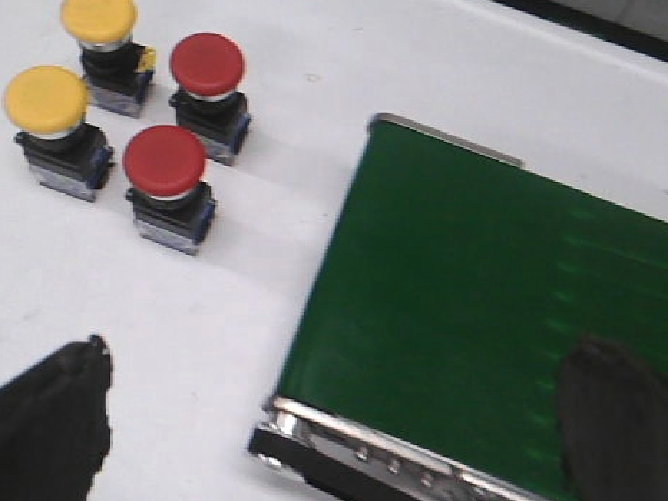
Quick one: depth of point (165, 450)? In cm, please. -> 34.8 cm
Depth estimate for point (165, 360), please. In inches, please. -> 14.4 in
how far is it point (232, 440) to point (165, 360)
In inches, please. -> 2.1 in
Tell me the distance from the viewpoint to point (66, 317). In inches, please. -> 14.5 in
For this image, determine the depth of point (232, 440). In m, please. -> 0.354 m
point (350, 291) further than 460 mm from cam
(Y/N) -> N
